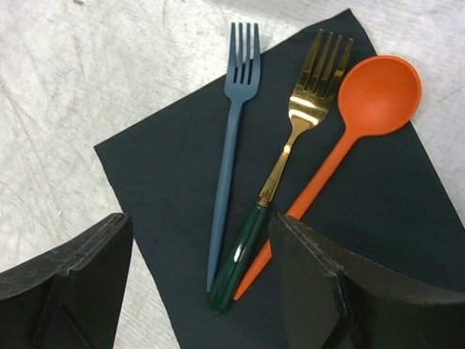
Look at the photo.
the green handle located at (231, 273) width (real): 0.015 metres
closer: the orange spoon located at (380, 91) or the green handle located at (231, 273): the orange spoon
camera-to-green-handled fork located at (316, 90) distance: 0.221 metres
